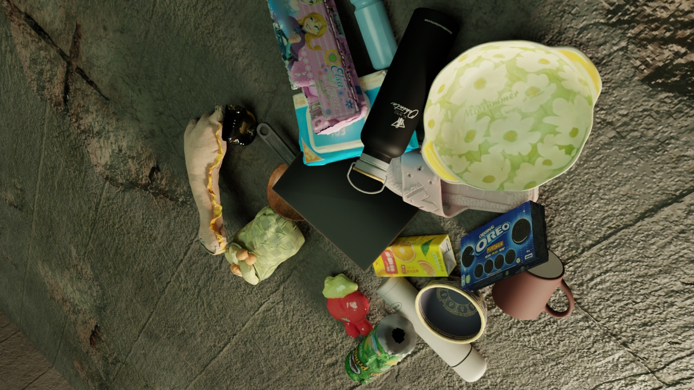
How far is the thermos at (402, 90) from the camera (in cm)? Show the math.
Opposite edges: (440, 11), (360, 192)
Real size parallel to the image plane: about 24.6 cm
Size in pixels = sqrt((440 - 360)^2 + (192 - 11)^2) = 198 px
Focal length: about 500 px
Distance from the camera = focal length * real size / size in pixels = 500 * 24.6 / 198 = 62.1 cm
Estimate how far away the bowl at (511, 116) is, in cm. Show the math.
Opposite edges: (422, 116), (593, 115)
Real size parallel to the image plane: about 20.8 cm
Size in pixels = sqrt((593 - 422)^2 + (116 - 115)^2) = 171 px
Distance from the camera = focal length * real size / size in pixels = 500 * 20.8 / 171 = 60.8 cm
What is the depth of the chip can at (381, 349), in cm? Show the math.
Opposite edges: (352, 379), (410, 322)
Real size parallel to the image plane: about 14.8 cm
Size in pixels = sqrt((410 - 352)^2 + (379 - 322)^2) = 81 px
Distance from the camera = focal length * real size / size in pixels = 500 * 14.8 / 81 = 91.4 cm
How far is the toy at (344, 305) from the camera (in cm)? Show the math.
Opposite edges: (327, 277), (367, 334)
Real size parallel to the image plane: about 13.4 cm
Size in pixels = sqrt((367 - 327)^2 + (334 - 277)^2) = 70 px
Distance from the camera = focal length * real size / size in pixels = 500 * 13.4 / 70 = 95.7 cm
